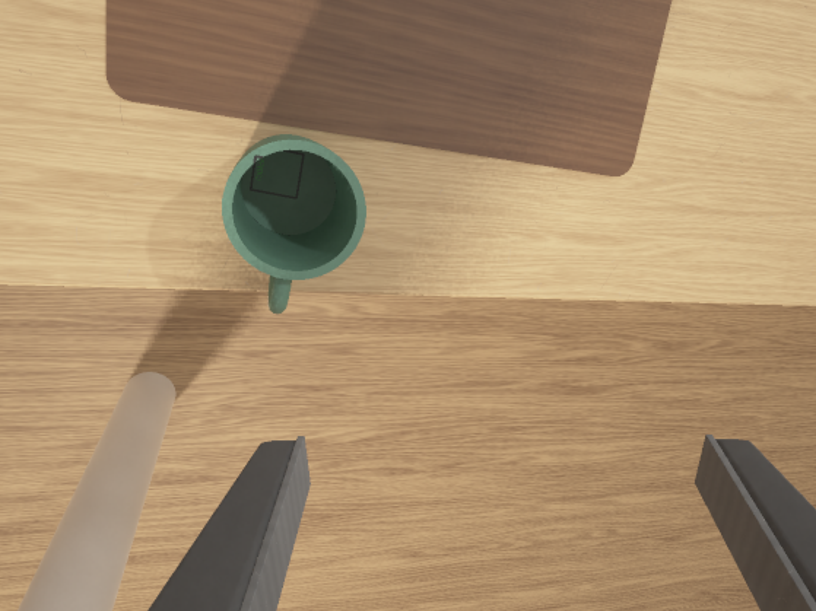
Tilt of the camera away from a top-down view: 21 degrees
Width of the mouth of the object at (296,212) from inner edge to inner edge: 0.063 m
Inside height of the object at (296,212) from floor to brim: 0.089 m
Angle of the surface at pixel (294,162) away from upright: 90 degrees
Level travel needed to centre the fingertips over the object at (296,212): 0.022 m
